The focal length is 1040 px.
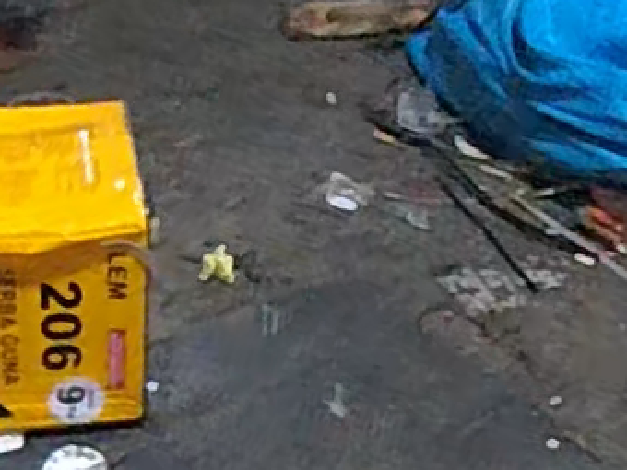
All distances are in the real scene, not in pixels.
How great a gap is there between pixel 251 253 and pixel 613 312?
42.8 cm

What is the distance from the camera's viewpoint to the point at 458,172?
4.644 feet

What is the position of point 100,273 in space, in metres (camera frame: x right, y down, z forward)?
(-0.179, 0.032, 0.878)

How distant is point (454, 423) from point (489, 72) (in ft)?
1.989

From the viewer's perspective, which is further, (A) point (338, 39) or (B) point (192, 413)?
(A) point (338, 39)

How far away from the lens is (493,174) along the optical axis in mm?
1408

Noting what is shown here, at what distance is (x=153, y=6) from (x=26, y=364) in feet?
2.997

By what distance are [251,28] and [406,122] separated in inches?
13.95

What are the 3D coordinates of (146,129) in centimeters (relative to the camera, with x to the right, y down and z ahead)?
(-22.7, -14.4, 141.7)

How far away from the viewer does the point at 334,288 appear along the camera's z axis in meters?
1.210

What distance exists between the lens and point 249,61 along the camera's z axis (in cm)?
162.0

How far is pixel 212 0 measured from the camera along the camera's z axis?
1.768m

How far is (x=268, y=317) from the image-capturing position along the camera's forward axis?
116.2cm

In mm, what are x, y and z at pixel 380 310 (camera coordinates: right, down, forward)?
(77, 86, 1186)

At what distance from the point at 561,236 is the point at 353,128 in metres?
0.364

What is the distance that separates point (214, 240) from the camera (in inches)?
48.91

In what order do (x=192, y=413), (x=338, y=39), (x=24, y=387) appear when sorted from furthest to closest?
(x=338, y=39) → (x=192, y=413) → (x=24, y=387)

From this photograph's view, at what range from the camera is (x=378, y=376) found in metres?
1.100

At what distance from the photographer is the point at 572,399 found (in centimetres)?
107.9

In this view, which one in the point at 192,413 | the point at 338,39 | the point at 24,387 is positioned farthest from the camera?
the point at 338,39

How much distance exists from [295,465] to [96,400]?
195 mm
